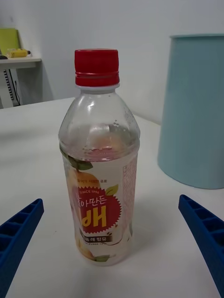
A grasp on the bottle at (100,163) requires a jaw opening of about 6.1 cm.
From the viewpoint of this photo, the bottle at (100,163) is 13.2 cm away.
